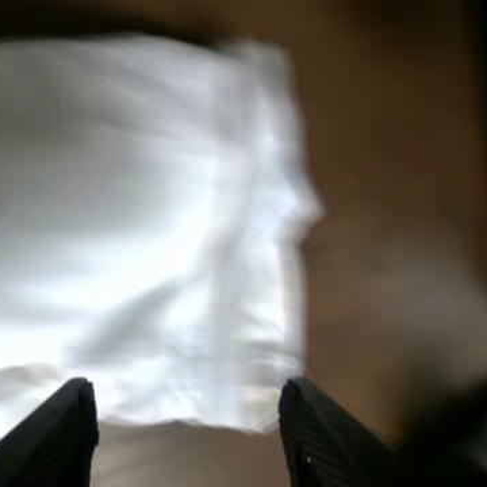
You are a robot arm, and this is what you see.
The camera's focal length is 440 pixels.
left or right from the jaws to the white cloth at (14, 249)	Left
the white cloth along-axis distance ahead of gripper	0.113m
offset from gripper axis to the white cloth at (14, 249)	Left 0.082m and down 0.021m
